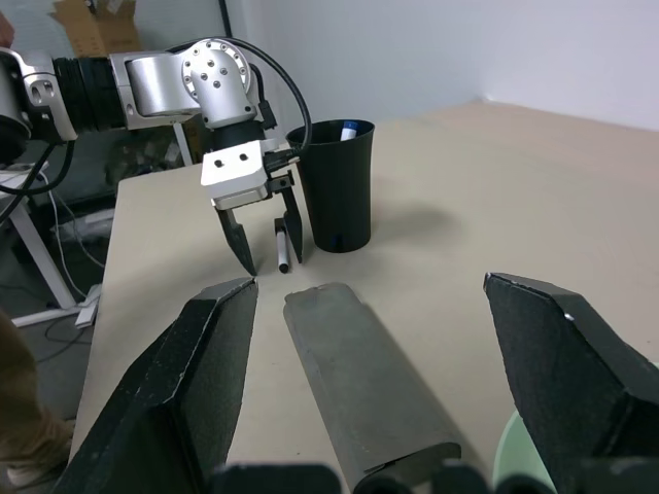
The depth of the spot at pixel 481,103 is 868 millimetres.
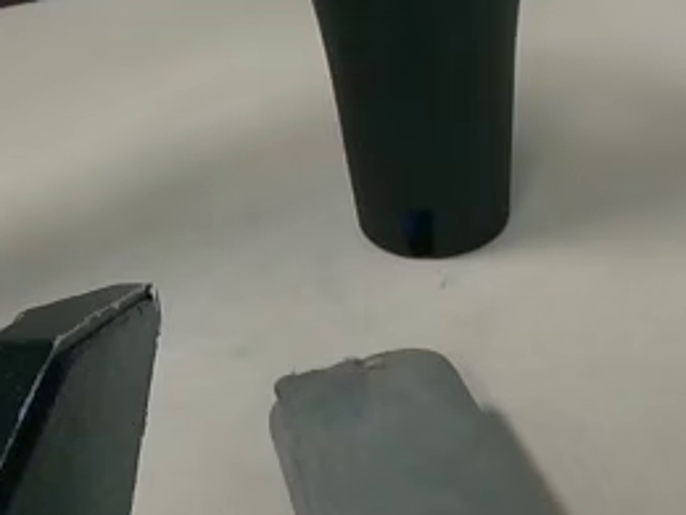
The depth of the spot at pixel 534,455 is 301 millimetres.
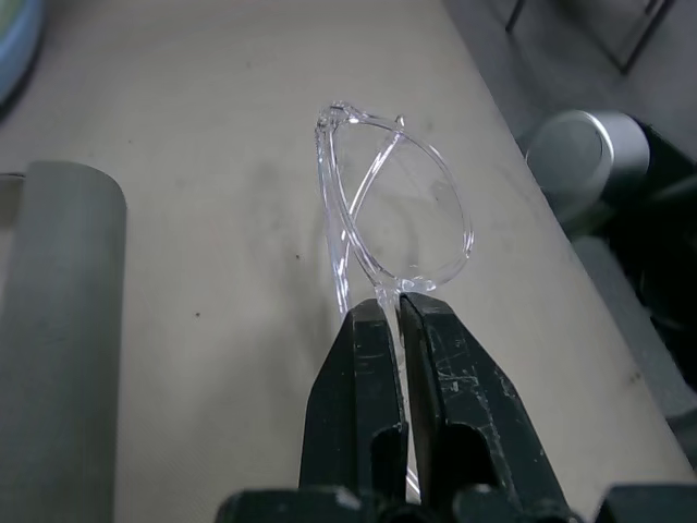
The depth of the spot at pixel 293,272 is 143 millimetres.
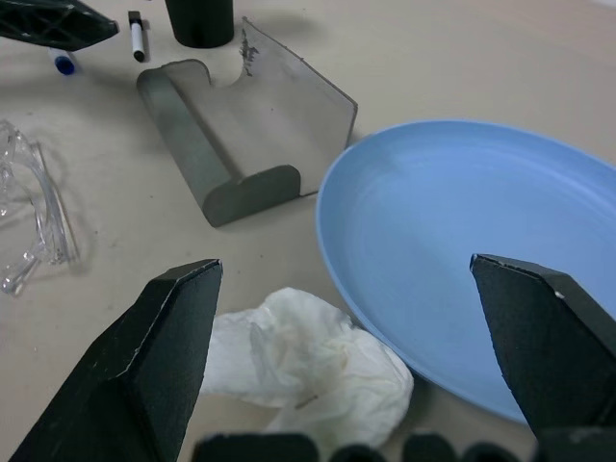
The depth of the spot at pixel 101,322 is 174 millimetres.
